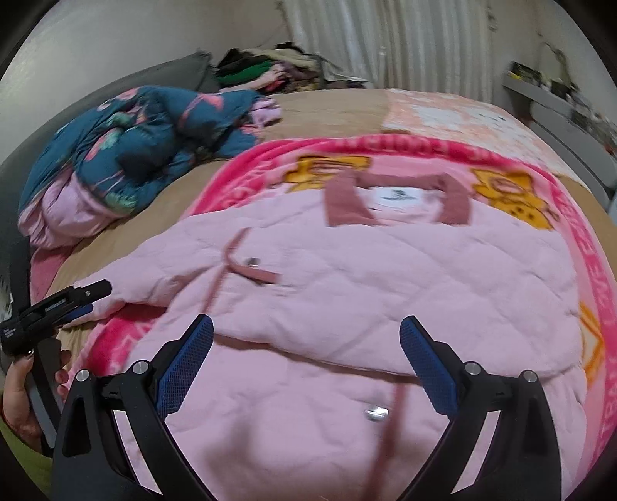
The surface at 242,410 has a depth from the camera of 16.8 cm.
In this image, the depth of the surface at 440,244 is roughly 22.4 cm.
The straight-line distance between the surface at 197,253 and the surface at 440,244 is 29.7 cm.
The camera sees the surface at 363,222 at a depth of 29.4 cm.
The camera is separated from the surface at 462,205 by 28.0 cm.
